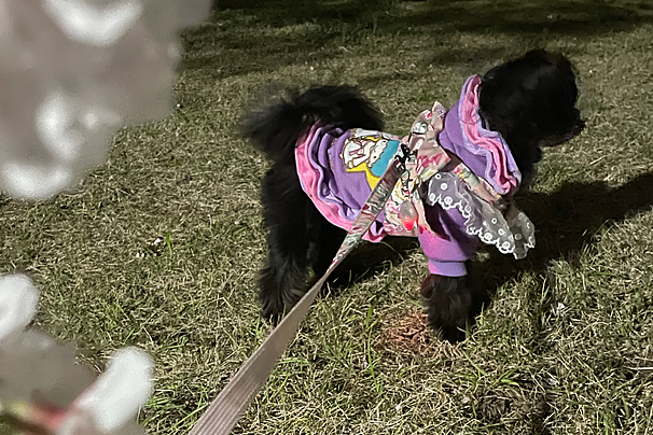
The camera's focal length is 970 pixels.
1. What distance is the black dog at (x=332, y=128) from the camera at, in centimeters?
124.4 cm
